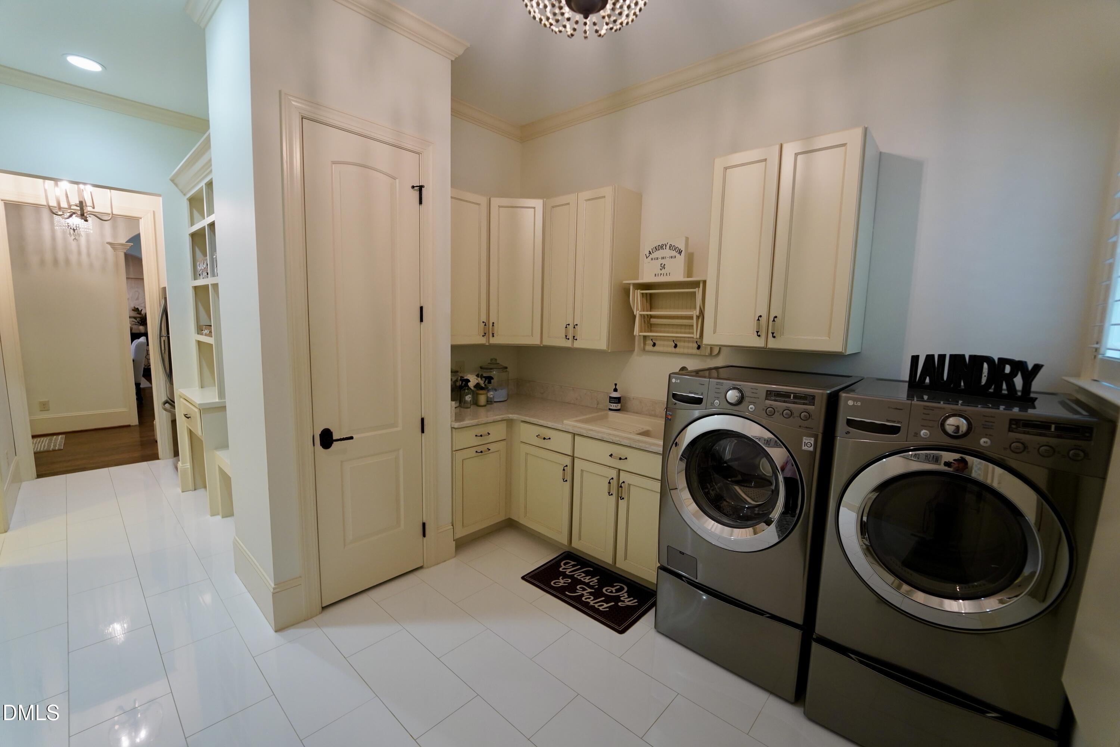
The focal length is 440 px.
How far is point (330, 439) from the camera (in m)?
2.261
